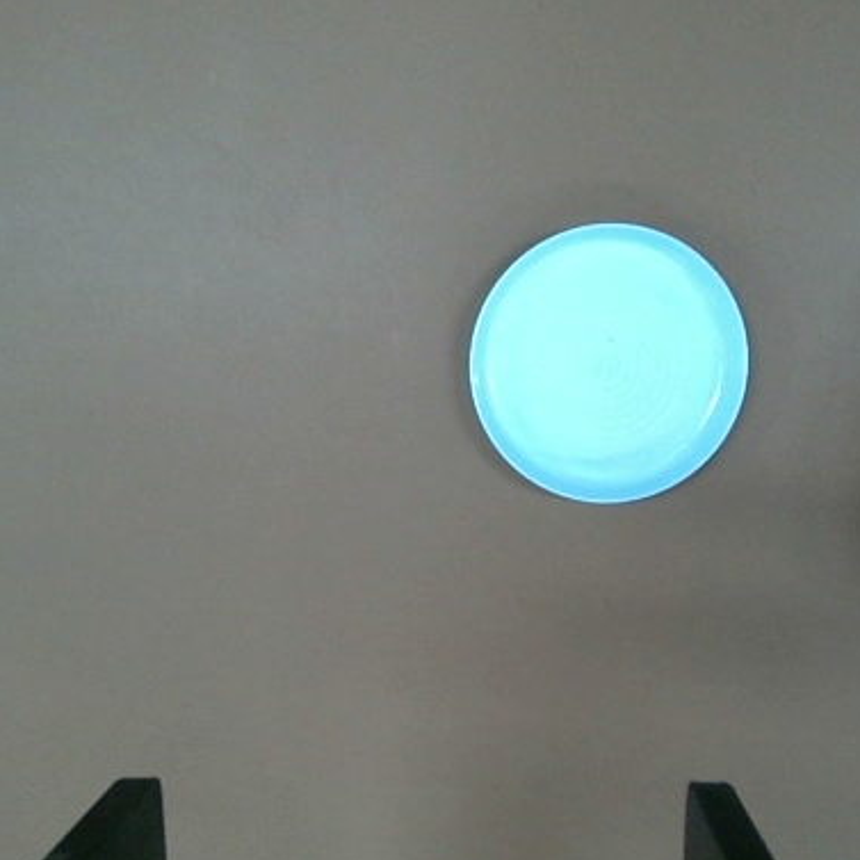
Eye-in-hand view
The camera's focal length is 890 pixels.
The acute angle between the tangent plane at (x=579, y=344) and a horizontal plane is 1 deg.
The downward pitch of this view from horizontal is 82 deg.
